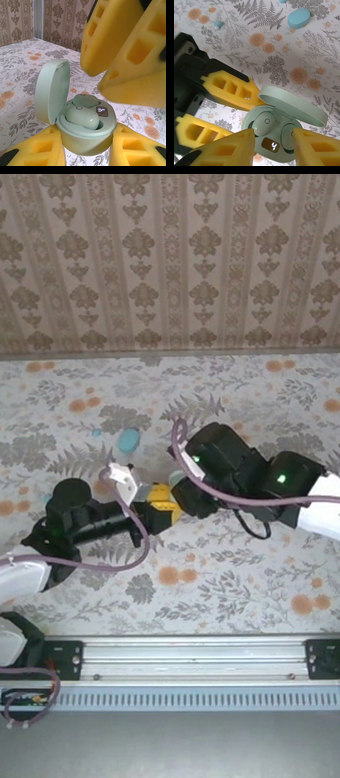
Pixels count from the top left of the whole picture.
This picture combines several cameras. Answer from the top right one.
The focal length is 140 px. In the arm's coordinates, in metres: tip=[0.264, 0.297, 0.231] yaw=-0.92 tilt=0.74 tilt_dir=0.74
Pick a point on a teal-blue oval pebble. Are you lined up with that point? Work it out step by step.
Teal-blue oval pebble: at (298, 17)
Where the gripper would land if lowered straight down: (275, 132)
Gap right in the image ~ 0.056 m
Gap up in the image ~ 0.265 m
Image right, in the arm's axes = (cos(yaw), sin(yaw)) = (cos(-0.92), sin(-0.92)) = (0.606, -0.796)
Image up, in the arm's axes = (-sin(yaw), cos(yaw)) = (0.796, 0.606)
Move = gap right * image right + gap up * image up = 0.056 * (0.606, -0.796) + 0.265 * (0.796, 0.606) = (0.245, 0.116) m
Target = tip + move = (0.264, 0.297) + (0.245, 0.116) = (0.509, 0.413) m
Distance to move = sqrt(0.245**2 + 0.116**2) = 0.271 m
Lined up (within 0.02 m)? 0.271 >= 0.02, so no
